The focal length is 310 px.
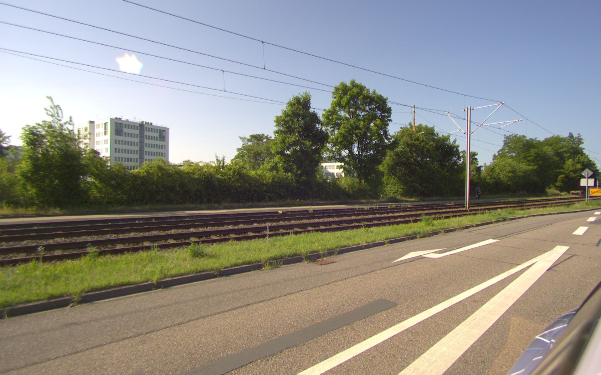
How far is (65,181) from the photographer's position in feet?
55.9

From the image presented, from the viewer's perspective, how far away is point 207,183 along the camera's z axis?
2162 cm

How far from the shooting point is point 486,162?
50524mm

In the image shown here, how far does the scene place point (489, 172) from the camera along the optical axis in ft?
165

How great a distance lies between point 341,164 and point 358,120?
587 cm

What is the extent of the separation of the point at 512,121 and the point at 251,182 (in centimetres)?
1857

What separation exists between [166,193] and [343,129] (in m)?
16.4

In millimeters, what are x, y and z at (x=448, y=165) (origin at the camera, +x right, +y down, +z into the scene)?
(19945, -2373, 40922)

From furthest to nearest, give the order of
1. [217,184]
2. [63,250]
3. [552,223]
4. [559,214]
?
[217,184] → [559,214] → [552,223] → [63,250]

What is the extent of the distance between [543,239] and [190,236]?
1049cm

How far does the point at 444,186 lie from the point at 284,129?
2533 cm

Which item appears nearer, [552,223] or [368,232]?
[368,232]

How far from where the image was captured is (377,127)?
28.5 m

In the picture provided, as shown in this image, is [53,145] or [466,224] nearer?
[466,224]

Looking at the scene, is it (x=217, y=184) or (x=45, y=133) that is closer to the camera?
(x=45, y=133)

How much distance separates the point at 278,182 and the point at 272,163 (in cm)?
223

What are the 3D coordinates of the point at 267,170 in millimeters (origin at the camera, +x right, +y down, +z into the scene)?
(-2570, -1163, 27834)

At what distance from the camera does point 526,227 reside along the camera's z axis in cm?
1182

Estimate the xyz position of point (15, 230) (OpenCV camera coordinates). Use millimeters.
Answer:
(-9067, 1447, 10019)

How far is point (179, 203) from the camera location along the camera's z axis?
20.9 m

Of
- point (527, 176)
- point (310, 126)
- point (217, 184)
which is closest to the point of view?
point (217, 184)

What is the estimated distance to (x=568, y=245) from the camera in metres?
8.08

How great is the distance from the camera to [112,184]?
1866 cm
